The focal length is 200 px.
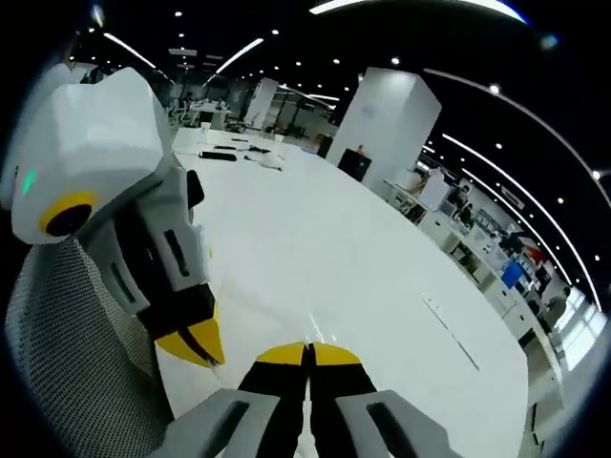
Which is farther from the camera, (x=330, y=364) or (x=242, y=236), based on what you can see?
(x=242, y=236)

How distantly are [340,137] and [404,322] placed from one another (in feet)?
9.33

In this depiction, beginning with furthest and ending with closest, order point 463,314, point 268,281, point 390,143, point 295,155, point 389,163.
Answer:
1. point 389,163
2. point 390,143
3. point 295,155
4. point 463,314
5. point 268,281

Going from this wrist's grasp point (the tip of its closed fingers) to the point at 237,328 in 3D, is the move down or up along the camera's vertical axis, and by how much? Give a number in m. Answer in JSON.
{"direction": "down", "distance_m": 0.058}

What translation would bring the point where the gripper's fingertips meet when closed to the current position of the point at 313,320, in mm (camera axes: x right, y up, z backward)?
(0, -65, -175)

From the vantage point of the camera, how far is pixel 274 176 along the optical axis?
75.7cm

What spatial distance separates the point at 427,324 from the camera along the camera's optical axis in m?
0.39

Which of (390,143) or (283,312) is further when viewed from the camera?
(390,143)

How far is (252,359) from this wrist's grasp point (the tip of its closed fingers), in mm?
147

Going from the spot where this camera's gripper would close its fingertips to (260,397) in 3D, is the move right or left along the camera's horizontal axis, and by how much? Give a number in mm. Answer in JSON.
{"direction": "left", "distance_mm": 27}

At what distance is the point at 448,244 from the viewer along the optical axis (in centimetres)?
203.6

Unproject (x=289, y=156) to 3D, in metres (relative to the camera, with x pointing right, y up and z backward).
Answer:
(-0.106, 0.553, -1.183)

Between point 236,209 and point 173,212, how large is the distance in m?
0.41

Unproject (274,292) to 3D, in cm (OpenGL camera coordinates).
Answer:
(-5.2, -7.9, -31.8)

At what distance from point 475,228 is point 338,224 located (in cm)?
198.8

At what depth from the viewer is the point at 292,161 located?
1.08 metres

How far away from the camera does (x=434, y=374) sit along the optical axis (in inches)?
10.73

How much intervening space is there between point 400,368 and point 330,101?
5.92 m

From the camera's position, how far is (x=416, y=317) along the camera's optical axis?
0.40m

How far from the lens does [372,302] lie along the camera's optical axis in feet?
1.27

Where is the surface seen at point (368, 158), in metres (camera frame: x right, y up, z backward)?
(0.768, 1.064, -2.282)

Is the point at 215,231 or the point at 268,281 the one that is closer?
the point at 268,281

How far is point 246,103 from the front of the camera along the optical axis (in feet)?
14.69

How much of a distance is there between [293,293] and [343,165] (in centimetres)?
247.4

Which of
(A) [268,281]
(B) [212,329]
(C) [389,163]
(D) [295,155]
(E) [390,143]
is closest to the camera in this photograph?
(B) [212,329]

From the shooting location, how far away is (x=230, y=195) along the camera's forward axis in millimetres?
513

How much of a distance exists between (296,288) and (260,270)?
71 millimetres
